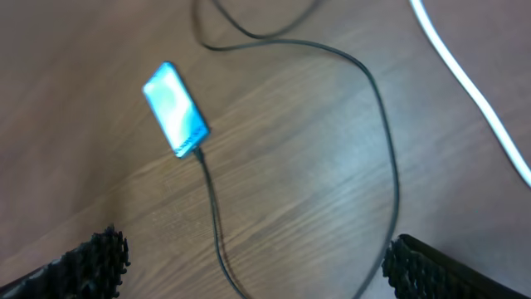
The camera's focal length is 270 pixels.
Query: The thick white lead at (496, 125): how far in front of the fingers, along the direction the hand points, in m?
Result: 0.170
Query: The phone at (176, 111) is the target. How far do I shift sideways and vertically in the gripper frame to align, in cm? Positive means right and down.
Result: (-14.4, 5.6)
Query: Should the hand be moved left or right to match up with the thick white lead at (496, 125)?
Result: right
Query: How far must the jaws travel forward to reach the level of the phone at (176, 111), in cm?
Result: 35.1
